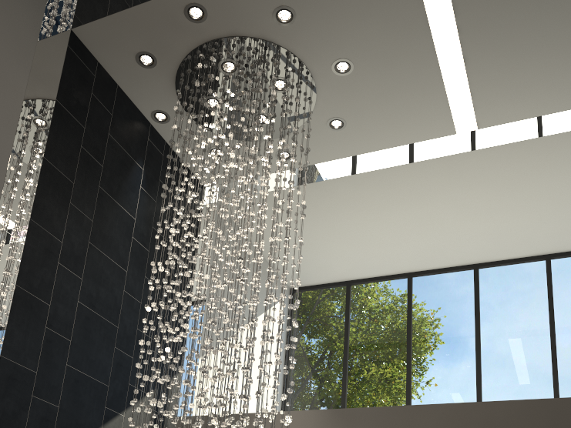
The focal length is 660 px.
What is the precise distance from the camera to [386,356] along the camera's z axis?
8732mm

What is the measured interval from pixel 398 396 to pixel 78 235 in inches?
186

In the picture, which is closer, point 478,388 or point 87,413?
point 87,413

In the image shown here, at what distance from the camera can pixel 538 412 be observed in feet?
17.8

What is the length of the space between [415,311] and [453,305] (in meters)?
0.49

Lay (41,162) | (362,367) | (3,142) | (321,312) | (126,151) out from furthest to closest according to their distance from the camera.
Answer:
(321,312)
(362,367)
(126,151)
(41,162)
(3,142)

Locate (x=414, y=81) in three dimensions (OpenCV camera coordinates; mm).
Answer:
(1128, -1111, 6401)

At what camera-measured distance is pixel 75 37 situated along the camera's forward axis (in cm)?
617

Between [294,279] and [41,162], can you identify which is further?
[294,279]

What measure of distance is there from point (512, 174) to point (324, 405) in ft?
12.0

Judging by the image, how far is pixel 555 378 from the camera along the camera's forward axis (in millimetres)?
7737

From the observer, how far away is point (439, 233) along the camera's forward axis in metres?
8.41

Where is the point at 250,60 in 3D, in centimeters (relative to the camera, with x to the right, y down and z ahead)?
(-31, -128, 630)

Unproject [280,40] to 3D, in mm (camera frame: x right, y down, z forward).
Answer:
(-53, -1394, 6109)

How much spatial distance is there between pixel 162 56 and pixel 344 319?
177 inches

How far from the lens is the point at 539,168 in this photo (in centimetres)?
728

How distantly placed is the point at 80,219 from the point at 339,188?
3133mm

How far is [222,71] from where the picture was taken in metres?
6.42

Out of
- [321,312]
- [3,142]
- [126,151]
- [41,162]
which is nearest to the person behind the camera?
[3,142]

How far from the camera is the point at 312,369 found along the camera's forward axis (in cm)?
904

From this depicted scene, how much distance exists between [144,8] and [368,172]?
2.83m

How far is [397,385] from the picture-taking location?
8452 mm

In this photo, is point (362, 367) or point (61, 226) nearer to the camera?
point (61, 226)
